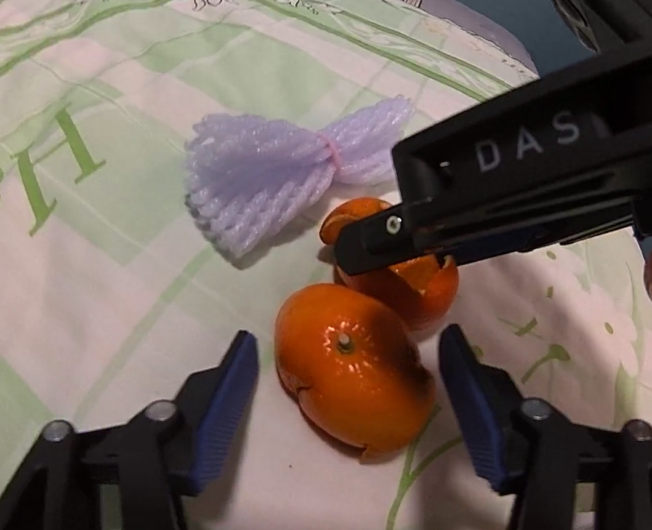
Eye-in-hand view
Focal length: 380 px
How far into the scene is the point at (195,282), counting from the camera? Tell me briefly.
0.14 m from the camera.
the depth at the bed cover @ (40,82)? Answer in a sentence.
It's 0.19 m away.
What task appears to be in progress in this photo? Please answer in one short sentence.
The gripper appears to be positioned to pick up an orange fruit from a patterned cloth.
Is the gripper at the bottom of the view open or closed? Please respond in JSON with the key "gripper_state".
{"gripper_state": "open"}
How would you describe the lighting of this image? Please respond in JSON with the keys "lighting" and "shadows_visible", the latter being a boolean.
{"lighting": "indoor, moderately dim", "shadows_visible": true}
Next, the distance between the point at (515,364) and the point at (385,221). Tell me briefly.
Somewhere around 0.11 m.
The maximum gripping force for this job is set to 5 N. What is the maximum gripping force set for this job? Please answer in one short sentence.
The maximum gripping force is set to 5 N.
